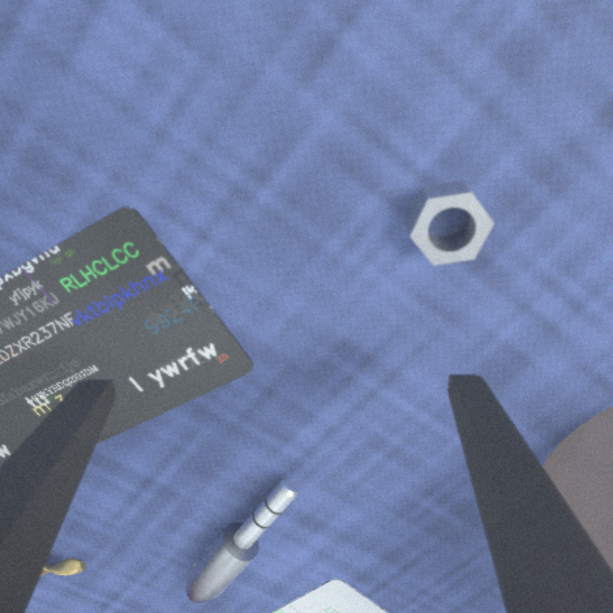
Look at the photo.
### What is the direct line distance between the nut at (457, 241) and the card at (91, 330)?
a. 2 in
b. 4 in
b

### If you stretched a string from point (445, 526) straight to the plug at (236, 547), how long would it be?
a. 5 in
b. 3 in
b

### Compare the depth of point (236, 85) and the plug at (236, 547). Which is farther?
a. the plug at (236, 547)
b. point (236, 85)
a

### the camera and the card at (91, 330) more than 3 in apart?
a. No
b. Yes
b

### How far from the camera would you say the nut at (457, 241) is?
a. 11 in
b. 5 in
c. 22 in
b

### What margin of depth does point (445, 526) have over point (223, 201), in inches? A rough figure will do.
2 in.

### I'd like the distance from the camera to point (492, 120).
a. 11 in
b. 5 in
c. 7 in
b

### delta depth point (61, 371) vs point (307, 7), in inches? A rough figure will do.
2 in.

